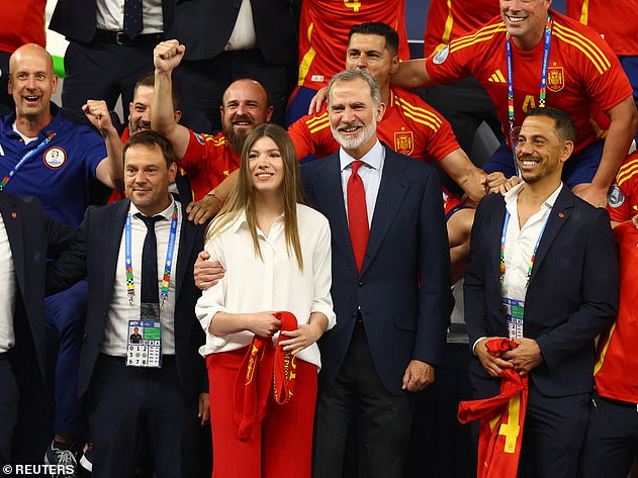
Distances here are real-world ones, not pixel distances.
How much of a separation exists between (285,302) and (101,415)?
1284 mm

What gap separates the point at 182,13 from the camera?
11351 millimetres

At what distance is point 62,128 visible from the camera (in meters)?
10.2

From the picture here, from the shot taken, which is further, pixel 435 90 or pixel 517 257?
pixel 435 90

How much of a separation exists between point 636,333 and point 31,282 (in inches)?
99.9

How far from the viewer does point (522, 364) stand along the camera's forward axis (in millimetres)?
7563

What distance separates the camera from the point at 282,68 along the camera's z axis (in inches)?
455

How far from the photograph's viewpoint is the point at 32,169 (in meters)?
9.94

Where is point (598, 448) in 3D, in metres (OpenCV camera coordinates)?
(1.05, 0.79, 7.61)

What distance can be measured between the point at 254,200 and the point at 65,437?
1.75 metres

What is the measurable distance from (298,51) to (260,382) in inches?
181

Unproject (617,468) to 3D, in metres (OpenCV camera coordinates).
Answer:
(1.13, 0.87, 7.63)

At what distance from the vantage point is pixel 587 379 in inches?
304

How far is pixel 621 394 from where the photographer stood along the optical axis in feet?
24.9

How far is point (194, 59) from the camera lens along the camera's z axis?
11234mm

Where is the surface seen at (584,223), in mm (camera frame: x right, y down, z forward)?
(1011, -58, 7680)

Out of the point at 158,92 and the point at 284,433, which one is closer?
the point at 284,433

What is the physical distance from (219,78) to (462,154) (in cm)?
200

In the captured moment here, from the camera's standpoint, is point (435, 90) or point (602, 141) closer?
point (602, 141)

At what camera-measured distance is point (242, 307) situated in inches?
295

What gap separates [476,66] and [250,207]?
7.72 feet

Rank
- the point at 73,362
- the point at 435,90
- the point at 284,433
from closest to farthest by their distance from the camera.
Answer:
the point at 284,433, the point at 73,362, the point at 435,90

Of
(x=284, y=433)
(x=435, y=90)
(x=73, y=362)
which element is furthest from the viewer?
(x=435, y=90)
